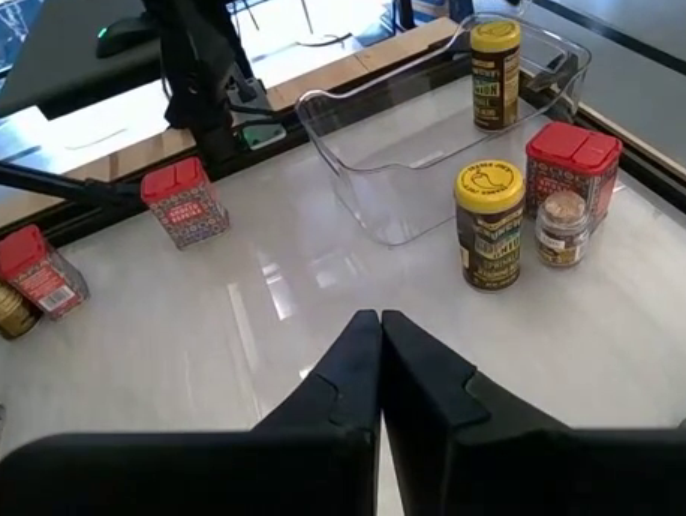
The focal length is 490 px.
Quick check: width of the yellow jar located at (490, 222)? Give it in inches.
Around 1.8 in
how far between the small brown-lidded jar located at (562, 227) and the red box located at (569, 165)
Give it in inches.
Around 2.0 in
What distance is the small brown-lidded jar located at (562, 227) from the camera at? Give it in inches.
Around 15.2 in
